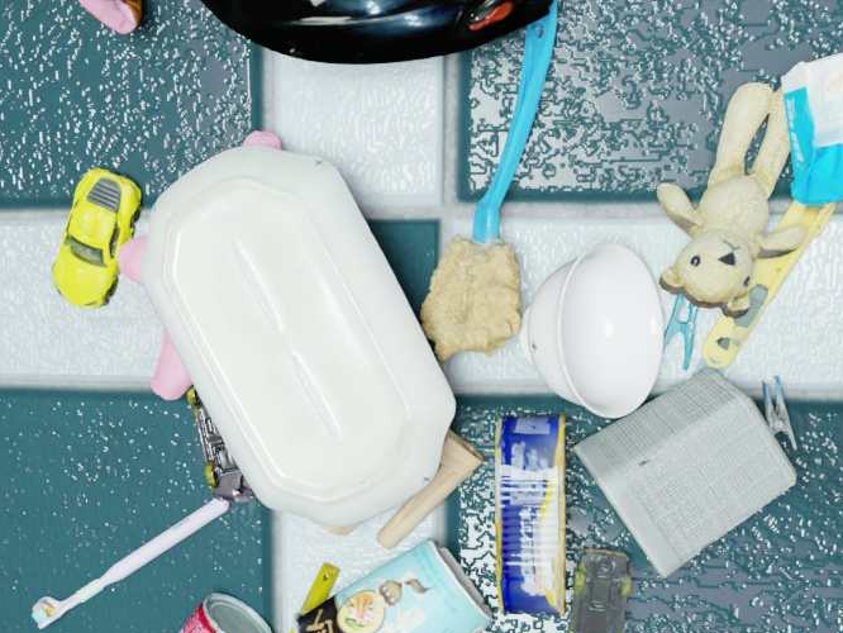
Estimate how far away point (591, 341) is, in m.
0.77
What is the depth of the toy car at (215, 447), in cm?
87.7
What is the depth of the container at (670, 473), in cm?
80.4
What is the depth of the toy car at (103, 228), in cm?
86.0
